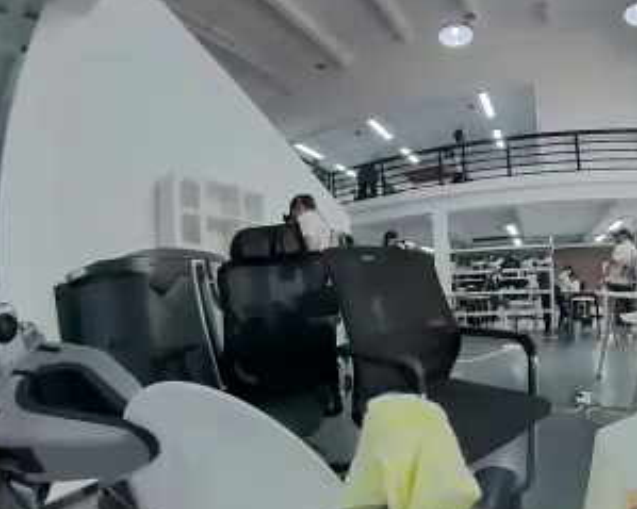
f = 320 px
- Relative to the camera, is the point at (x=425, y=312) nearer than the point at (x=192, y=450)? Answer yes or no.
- no
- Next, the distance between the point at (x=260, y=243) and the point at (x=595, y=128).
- 19.4 ft
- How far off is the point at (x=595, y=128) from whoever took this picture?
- 13.9 ft
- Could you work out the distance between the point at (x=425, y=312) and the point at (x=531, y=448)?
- 2.0 ft
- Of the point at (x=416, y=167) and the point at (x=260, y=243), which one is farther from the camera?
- the point at (x=416, y=167)
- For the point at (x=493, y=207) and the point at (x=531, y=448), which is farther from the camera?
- the point at (x=493, y=207)
